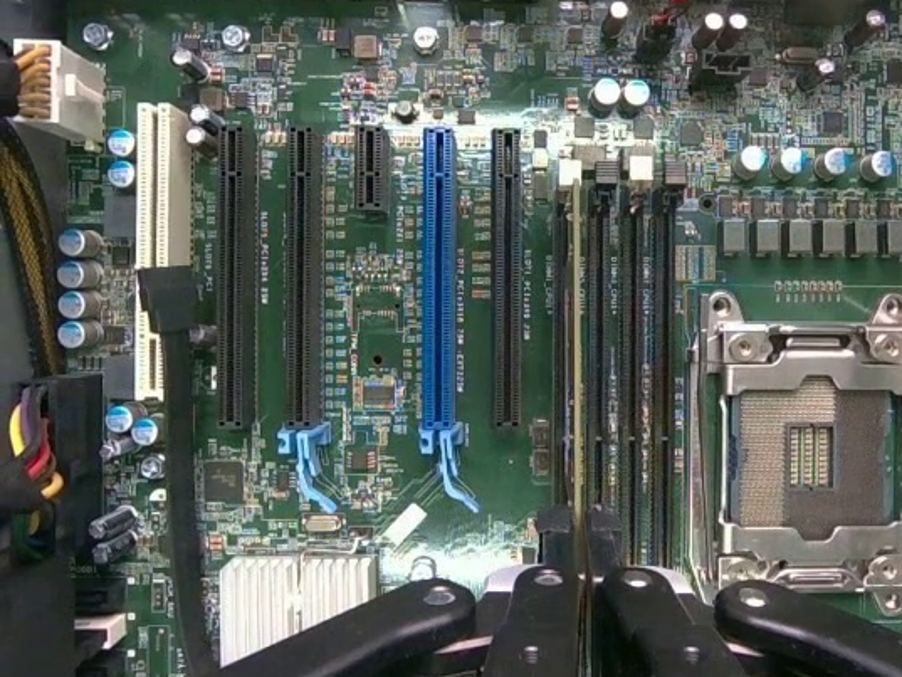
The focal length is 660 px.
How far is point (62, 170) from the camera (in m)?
0.199
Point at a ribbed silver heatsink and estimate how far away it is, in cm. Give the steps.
Position in the image: (299, 600)
Opposite edges: (219, 616), (360, 552)
Apparent span = sqrt((360 - 219)^2 + (616 - 552)^2) = 155 px
Physical span: about 4.4 cm
Depth = focal length * physical span / apparent span = 660 * 4.4 / 155 = 18.7 cm
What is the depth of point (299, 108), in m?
0.204
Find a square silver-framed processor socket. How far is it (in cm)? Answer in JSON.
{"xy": [817, 447], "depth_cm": 20.6}
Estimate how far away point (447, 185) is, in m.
0.198
